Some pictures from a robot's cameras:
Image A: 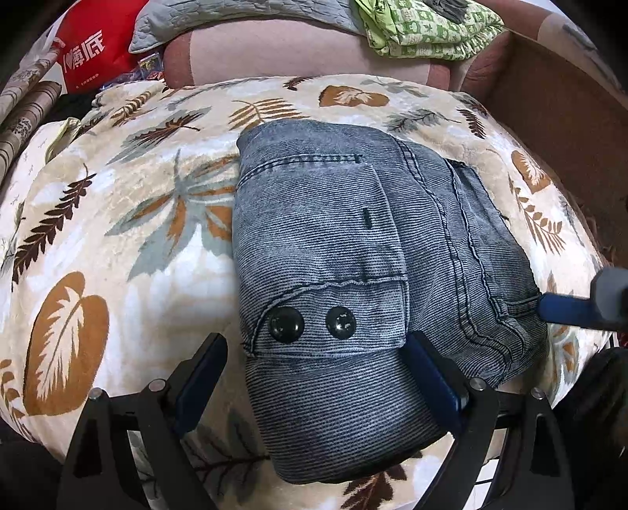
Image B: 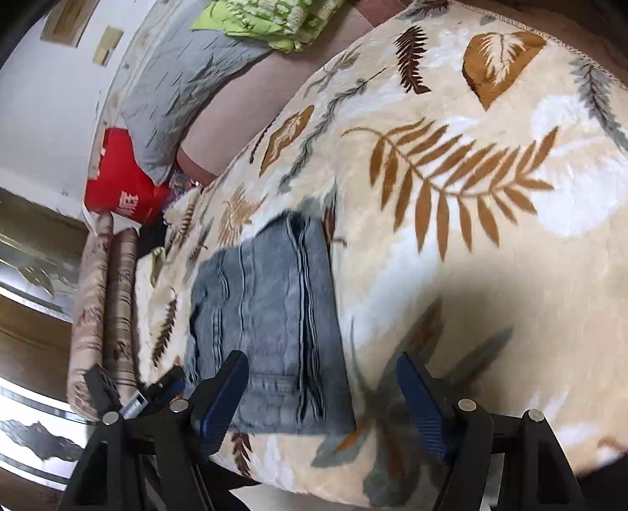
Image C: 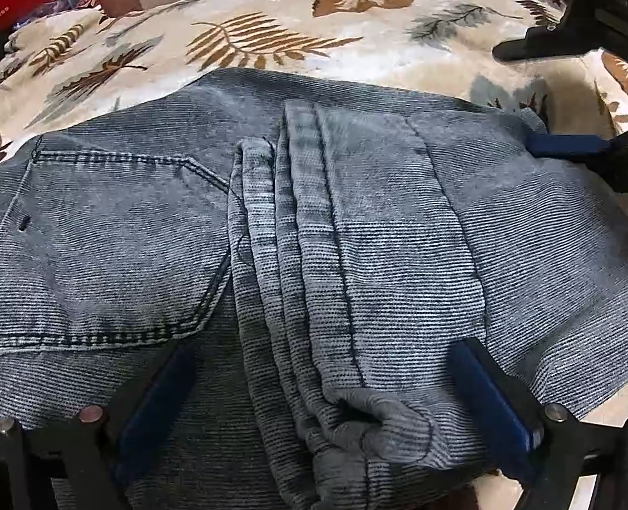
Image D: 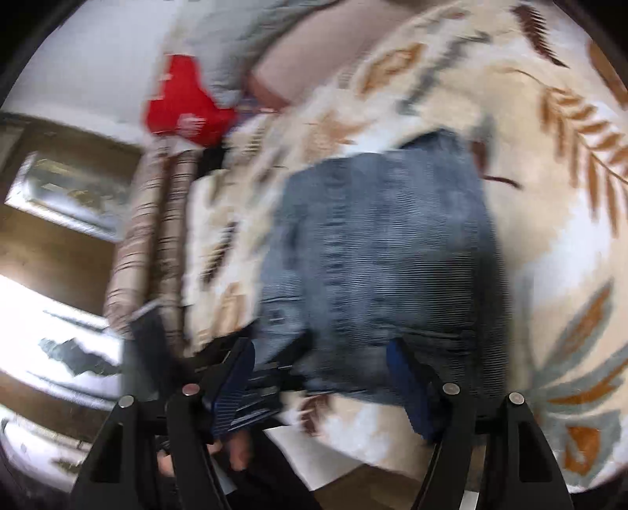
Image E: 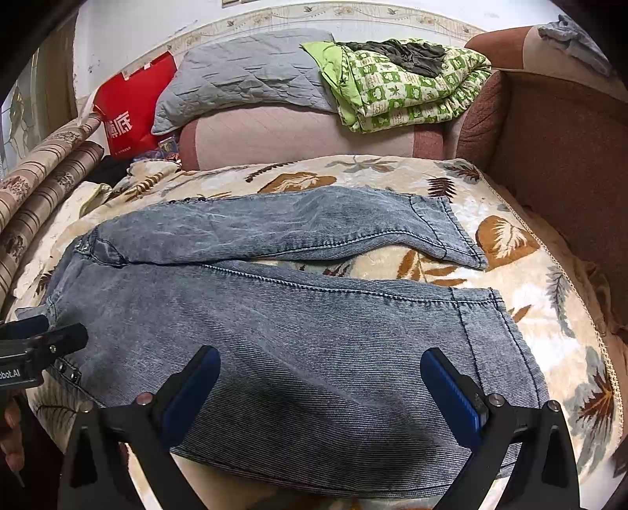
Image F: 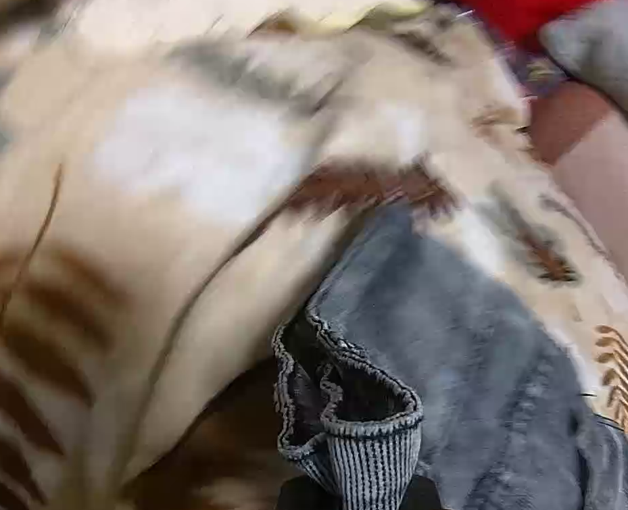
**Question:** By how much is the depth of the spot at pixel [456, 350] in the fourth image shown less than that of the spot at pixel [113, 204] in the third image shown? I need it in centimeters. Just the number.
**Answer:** 2.2

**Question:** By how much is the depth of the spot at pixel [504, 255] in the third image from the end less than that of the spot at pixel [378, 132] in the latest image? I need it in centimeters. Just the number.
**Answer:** 12.0

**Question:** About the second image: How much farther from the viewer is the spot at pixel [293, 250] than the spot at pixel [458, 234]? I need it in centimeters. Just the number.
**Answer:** 7.8

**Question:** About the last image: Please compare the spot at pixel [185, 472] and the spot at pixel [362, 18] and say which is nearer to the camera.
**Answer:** spot at pixel [185, 472]

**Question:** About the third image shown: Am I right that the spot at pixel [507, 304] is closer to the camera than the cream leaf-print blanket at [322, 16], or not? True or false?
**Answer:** True.

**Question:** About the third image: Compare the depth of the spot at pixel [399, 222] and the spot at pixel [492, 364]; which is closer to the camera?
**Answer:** spot at pixel [492, 364]

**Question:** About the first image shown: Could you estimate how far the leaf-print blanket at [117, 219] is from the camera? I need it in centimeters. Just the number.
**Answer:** 16.6

